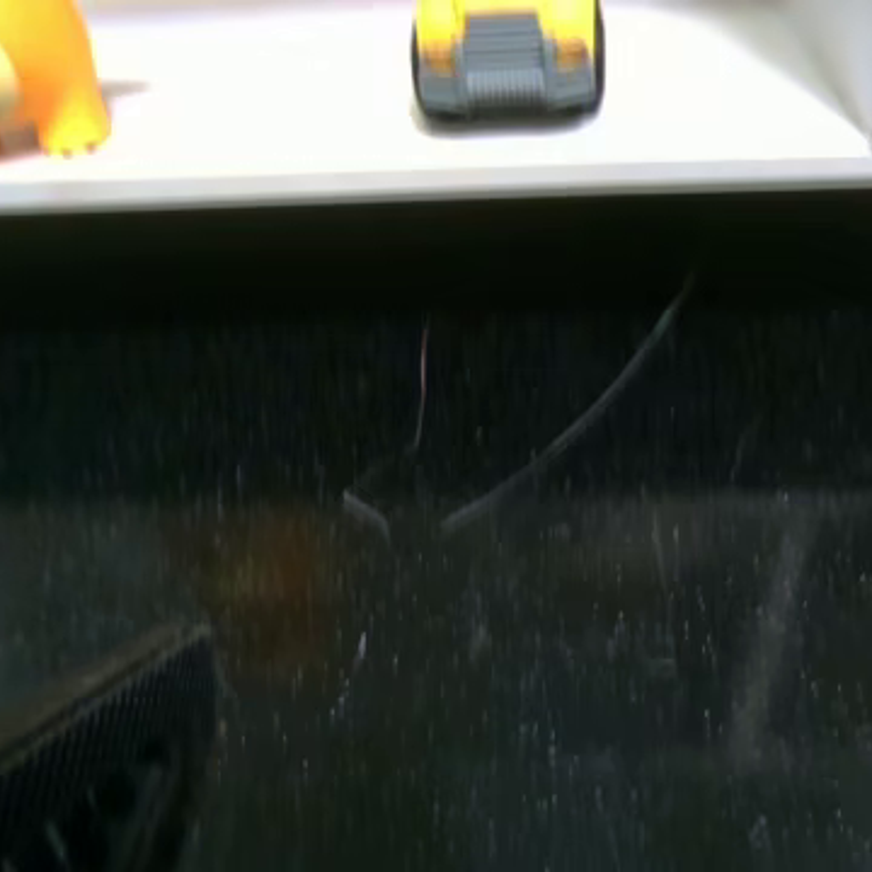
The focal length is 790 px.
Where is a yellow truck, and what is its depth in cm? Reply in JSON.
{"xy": [505, 52], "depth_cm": 25.2}
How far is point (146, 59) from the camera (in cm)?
34.2
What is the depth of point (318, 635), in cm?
23.6
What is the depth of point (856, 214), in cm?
40.1
